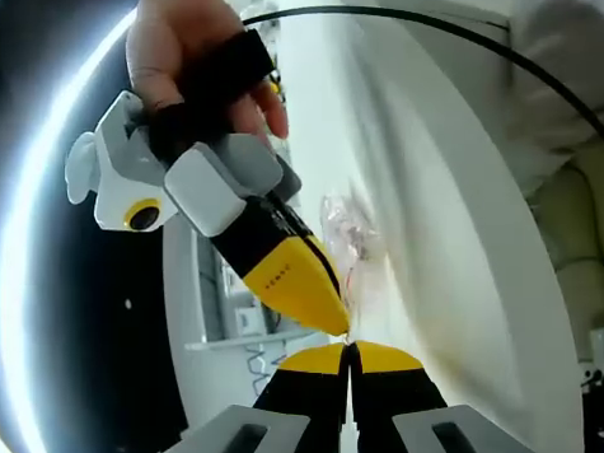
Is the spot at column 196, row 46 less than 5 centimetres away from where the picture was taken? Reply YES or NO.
NO.

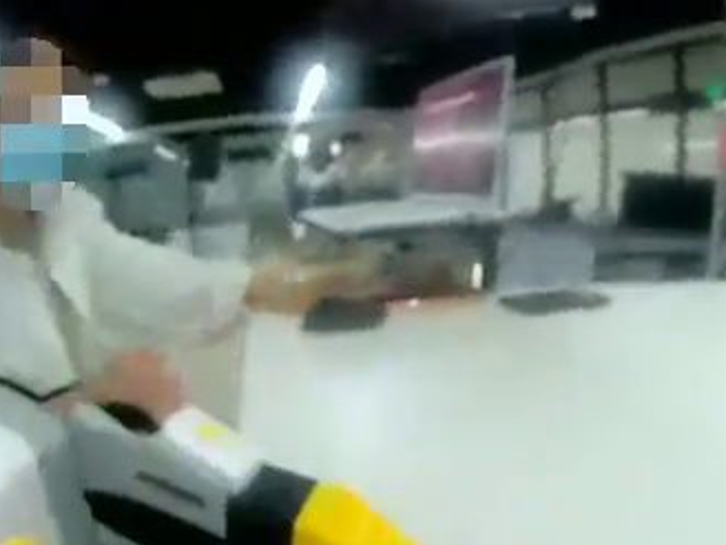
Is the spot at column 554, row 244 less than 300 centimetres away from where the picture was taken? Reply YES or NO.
YES.

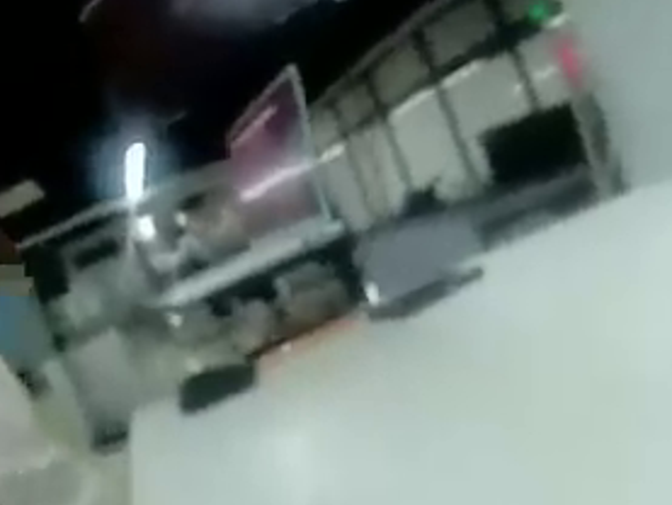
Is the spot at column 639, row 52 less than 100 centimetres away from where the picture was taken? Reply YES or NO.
NO.

